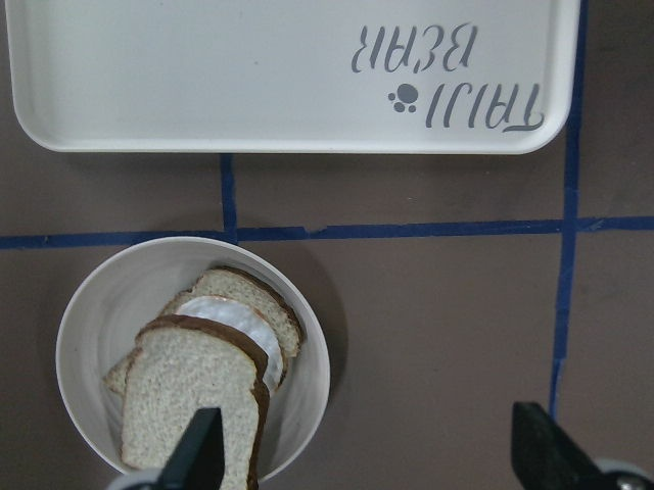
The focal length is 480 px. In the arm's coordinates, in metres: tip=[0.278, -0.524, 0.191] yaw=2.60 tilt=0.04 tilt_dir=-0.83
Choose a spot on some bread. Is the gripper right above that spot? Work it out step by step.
Bread: pixel (185, 392)
Where the gripper would land: (356, 296)
Error right in the image ≈ -0.118 m
Error up in the image ≈ -0.057 m
Image right, in the arm's axes = (cos(yaw), sin(yaw)) = (cos(2.60), sin(2.60)) = (-0.857, 0.516)
Image up, in the arm's axes = (-sin(yaw), cos(yaw)) = (-0.516, -0.857)
Move = error right * image right + error up * image up = -0.118 * (-0.857, 0.516) + (-0.057) * (-0.516, -0.857) = (0.131, -0.012) m
Target = tip + move = (0.278, -0.524) + (0.131, -0.012) = (0.409, -0.536) m
Length of the move = sqrt(0.131^2 + (-0.012)^2) = 0.132 m
Lined up (within 0.02 m)? 0.132 >= 0.02, so no
